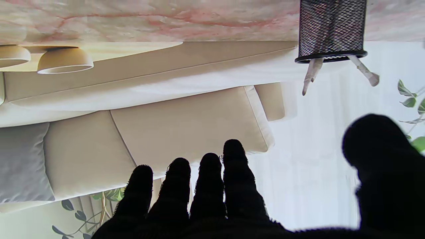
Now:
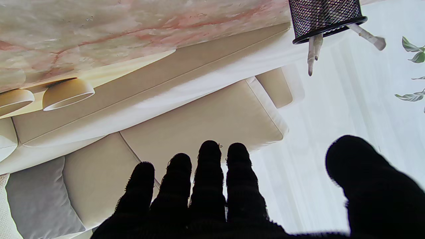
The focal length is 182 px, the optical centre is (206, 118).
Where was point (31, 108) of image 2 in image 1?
[25, 67]
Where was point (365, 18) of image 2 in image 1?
[365, 52]
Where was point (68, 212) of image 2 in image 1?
[41, 179]
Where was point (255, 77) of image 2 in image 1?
[254, 86]
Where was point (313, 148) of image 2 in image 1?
[294, 166]
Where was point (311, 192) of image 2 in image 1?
[283, 207]
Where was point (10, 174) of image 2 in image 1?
out of view
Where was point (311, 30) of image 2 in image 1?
[314, 53]
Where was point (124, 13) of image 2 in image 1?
out of view
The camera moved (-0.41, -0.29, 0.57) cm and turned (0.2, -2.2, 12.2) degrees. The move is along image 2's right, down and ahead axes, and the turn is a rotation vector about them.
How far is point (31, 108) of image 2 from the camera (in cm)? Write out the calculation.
Same point in image 1: (25, 67)
Lens distortion: small
With the camera's turn undone = (25, 67) rotated by (-0.2, 2.2, -12.2) degrees = (32, 107)
Shift in x = 32 − 31 = 1 px, too small to triangulate
Depth by eye ≈ 45.9 cm
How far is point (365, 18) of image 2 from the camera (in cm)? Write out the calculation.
Same point in image 1: (365, 52)
Lens distortion: small
With the camera's turn undone = (365, 52) rotated by (-0.2, 2.2, -12.2) degrees = (359, 17)
Shift in x = 359 − 365 = -6 px, too small to triangulate
Depth by eye ≈ 22.4 cm
